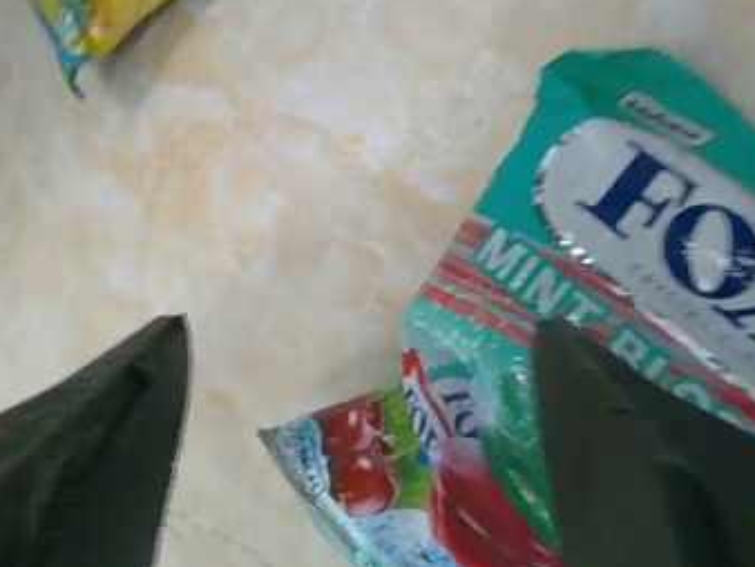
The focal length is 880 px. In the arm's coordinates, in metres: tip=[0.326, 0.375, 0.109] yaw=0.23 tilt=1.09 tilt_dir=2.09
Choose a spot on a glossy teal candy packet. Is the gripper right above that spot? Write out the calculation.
Glossy teal candy packet: at (742, 304)
Spot straight below the gripper: (492, 333)
Offset right in the image ≈ 0.054 m
Offset up in the image ≈ 0.006 m
Image right, in the arm's axes = (cos(yaw), sin(yaw)) = (cos(0.23), sin(0.23)) = (0.974, 0.228)
Image up, in the arm's axes = (-sin(yaw), cos(yaw)) = (-0.228, 0.974)
Move = offset right * image right + offset up * image up = 0.054 * (0.974, 0.228) + 0.006 * (-0.228, 0.974) = (0.051, 0.018) m
Target = tip + move = (0.326, 0.375) + (0.051, 0.018) = (0.377, 0.393) m
Length of the move = sqrt(0.051^2 + 0.018^2) = 0.054 m
Lined up (within 0.02 m)? 0.054 >= 0.02, so no
